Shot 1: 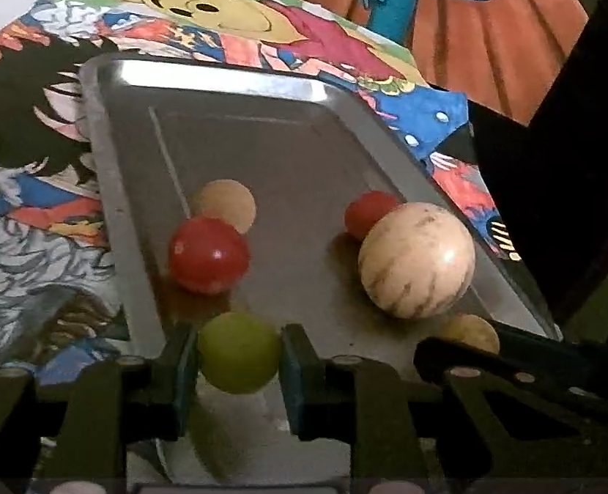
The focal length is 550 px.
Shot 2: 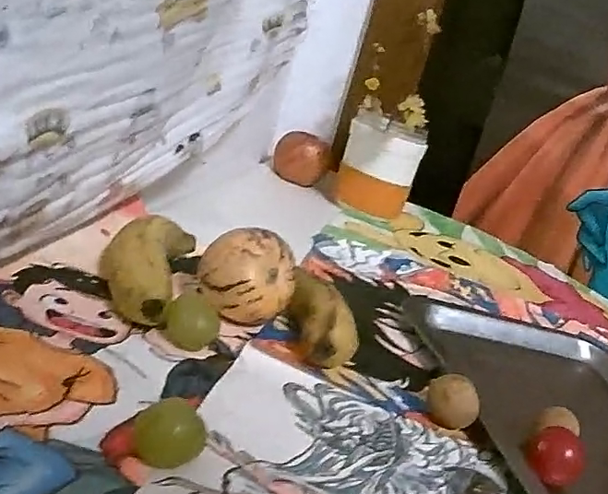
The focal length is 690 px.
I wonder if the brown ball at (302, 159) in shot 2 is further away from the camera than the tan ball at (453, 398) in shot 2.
yes

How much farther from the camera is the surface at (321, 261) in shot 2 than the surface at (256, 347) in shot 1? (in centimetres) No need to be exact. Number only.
38

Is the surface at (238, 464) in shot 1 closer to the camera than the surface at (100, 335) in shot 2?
yes

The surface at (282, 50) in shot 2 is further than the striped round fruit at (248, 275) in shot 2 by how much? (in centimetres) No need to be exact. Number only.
26

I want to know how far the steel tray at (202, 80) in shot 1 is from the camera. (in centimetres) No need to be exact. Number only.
34

